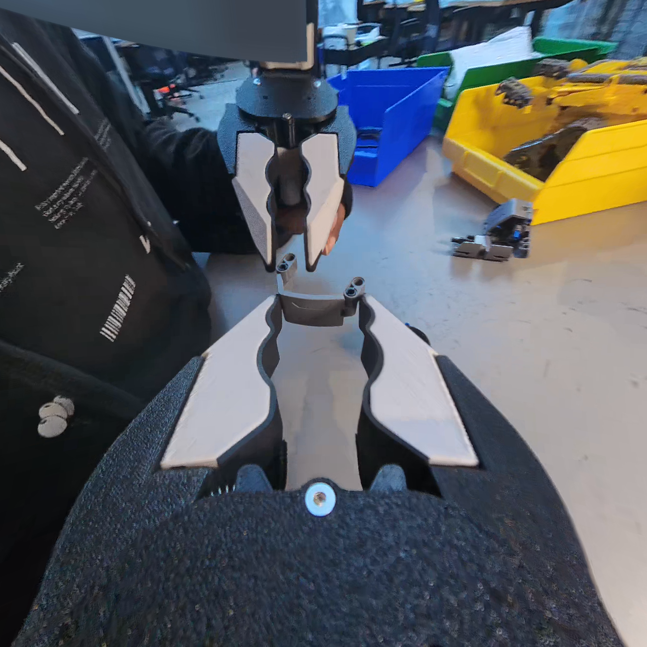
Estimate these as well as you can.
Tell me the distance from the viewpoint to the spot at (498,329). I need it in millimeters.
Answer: Approx. 240 millimeters.
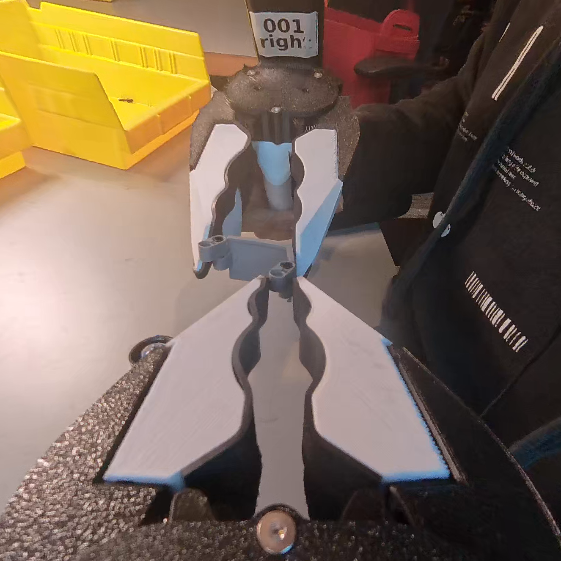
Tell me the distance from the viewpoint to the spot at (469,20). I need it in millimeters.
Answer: Approx. 2703 millimeters.
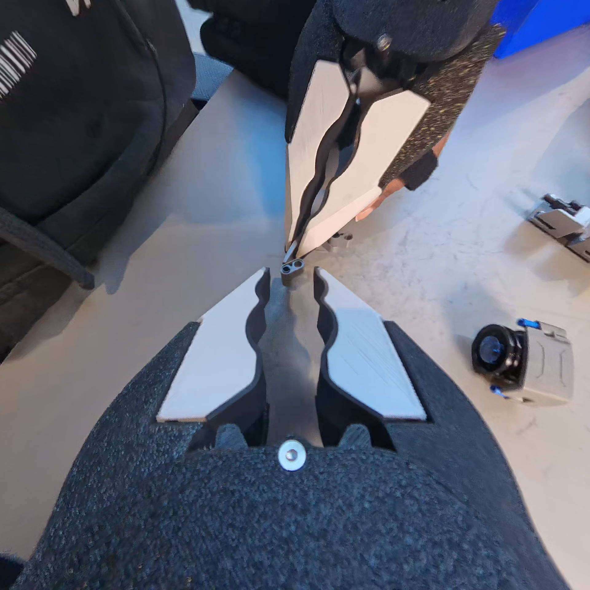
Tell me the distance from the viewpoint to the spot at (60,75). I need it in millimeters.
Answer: Approx. 125 millimeters.
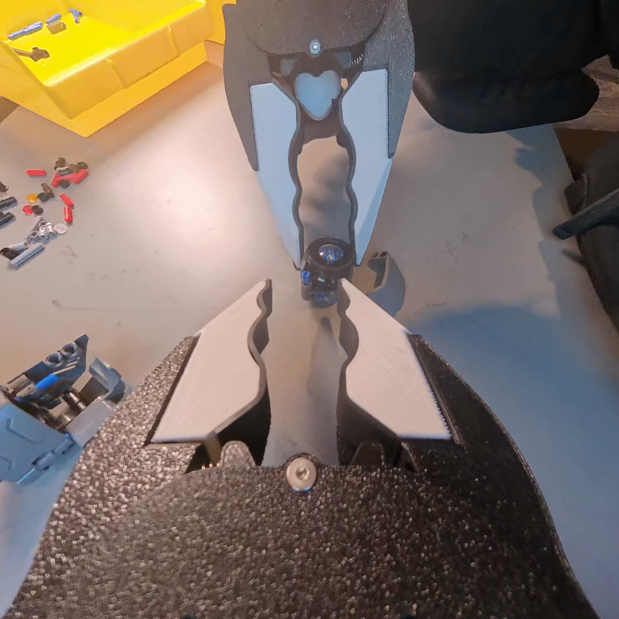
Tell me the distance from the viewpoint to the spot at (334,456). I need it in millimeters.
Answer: Approx. 148 millimeters.
